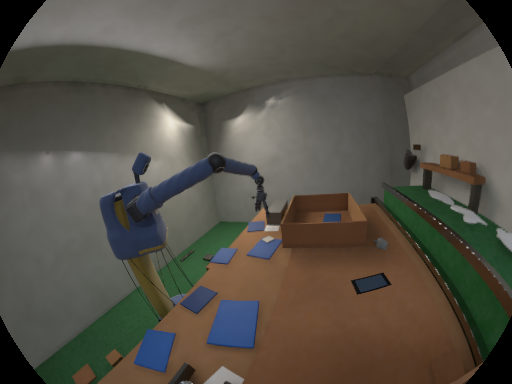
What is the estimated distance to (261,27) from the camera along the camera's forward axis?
1.209 metres

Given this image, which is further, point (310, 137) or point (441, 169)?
point (310, 137)

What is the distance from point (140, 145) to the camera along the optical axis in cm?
208.3

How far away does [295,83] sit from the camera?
276.4 cm

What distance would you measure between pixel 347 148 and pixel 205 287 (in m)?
3.072

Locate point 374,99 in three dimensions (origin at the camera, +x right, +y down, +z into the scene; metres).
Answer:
(2.215, -1.729, 2.336)

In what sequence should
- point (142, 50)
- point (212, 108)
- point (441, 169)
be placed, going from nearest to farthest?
point (441, 169), point (142, 50), point (212, 108)

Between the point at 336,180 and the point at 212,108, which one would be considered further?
the point at 212,108

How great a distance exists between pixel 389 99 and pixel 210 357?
13.345ft

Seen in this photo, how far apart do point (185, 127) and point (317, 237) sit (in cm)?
306.7

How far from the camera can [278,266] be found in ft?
3.594

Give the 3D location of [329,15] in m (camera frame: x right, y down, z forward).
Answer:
(0.732, -1.757, 0.931)

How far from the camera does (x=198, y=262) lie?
246.0cm

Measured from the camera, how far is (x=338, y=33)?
122.1 centimetres

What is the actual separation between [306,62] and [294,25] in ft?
3.309

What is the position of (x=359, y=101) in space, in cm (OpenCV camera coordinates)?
(191.5, -167.5, 245.9)

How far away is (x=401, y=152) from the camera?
2399 mm

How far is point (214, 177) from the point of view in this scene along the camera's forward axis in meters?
3.869

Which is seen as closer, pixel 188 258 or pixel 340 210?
pixel 340 210

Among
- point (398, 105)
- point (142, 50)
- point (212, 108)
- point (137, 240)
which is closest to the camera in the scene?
point (137, 240)

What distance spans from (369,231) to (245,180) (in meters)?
2.736

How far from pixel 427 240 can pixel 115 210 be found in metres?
2.245

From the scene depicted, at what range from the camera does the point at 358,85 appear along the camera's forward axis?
7.771ft
